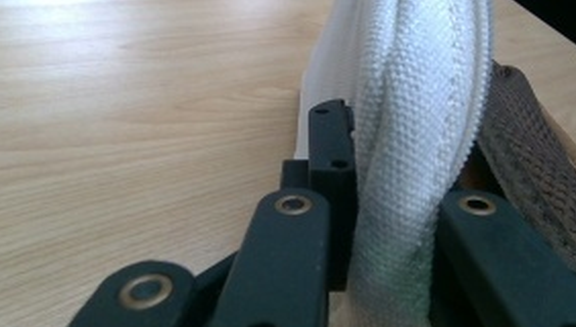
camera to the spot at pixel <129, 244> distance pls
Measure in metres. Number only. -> 0.180
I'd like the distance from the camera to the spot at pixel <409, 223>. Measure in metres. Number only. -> 0.080
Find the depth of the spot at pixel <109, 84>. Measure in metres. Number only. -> 0.236
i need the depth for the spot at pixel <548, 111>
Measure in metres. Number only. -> 0.350
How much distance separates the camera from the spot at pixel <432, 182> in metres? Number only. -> 0.080
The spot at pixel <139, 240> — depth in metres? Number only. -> 0.182
